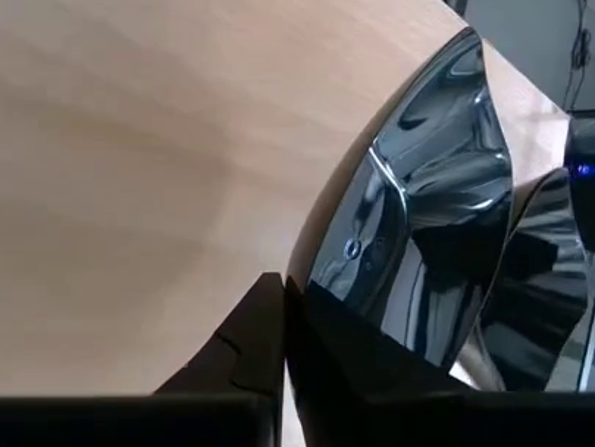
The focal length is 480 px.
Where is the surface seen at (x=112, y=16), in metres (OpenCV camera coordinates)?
(-0.044, -0.049, 0.106)

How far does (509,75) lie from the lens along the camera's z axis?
0.243m

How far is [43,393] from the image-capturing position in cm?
10.8

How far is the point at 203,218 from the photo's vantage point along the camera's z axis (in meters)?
0.131

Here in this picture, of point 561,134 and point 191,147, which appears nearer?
point 191,147

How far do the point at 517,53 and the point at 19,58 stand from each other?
7.334 feet

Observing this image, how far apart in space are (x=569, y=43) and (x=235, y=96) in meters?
2.637

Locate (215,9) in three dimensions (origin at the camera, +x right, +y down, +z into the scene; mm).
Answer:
(-22, -57, 125)

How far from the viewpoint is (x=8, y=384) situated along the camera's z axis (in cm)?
10.4

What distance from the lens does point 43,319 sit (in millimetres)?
106

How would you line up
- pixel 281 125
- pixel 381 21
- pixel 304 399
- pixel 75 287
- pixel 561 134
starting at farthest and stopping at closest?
pixel 561 134 → pixel 381 21 → pixel 281 125 → pixel 75 287 → pixel 304 399

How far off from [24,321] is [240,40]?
0.301ft

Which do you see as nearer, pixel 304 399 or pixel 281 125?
pixel 304 399

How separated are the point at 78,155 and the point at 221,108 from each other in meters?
0.042

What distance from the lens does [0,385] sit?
0.337ft

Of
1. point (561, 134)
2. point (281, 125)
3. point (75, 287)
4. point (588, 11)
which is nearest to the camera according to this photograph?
point (75, 287)

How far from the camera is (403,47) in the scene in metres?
0.180

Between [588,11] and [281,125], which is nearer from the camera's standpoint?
[281,125]

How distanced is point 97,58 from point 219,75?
3.4 cm

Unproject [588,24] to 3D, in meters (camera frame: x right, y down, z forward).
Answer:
(1.354, -0.938, 2.375)

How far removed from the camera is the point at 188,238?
0.130 metres

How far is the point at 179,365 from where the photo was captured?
13.3 centimetres

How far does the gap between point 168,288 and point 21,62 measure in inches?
2.61
